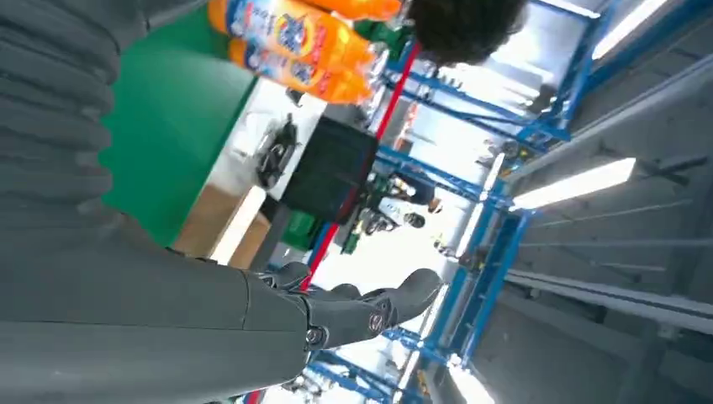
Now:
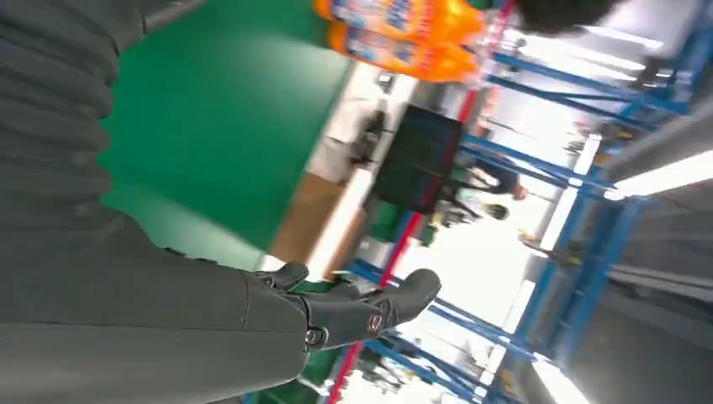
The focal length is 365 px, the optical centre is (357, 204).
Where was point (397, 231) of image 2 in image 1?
[317, 239]
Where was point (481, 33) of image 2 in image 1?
[370, 62]
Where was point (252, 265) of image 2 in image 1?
hidden
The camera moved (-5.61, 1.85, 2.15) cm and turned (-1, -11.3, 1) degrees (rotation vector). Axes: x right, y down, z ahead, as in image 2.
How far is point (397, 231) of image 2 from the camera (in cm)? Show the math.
In image 1: (317, 239)
Lens distortion: small
Without the rotation = (317, 239) rotated by (1, 11.3, -1) degrees = (390, 233)
Disparity in x = 390 - 397 = -7 px, too small to triangulate
Depth by eye ~ 275.7 cm
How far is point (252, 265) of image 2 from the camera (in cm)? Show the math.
In image 1: hidden, so can't triangulate
Depth by eye ~ 77.7 cm
